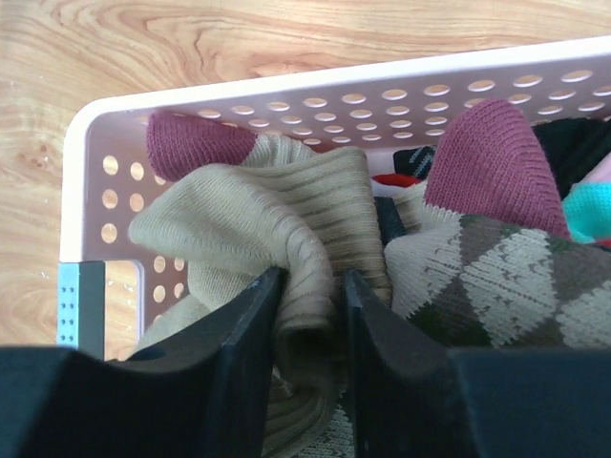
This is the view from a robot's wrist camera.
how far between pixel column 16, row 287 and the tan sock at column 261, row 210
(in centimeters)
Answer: Just about 23.5 centimeters.
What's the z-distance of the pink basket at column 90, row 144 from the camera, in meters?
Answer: Maybe 0.170 meters.
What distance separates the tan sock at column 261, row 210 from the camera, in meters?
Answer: Its depth is about 0.142 meters.
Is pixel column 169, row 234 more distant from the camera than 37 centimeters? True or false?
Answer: False.
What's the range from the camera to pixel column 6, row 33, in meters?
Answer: It's roughly 0.299 meters from the lens.
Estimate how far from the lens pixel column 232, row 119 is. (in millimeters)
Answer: I'd say 172 millimeters.
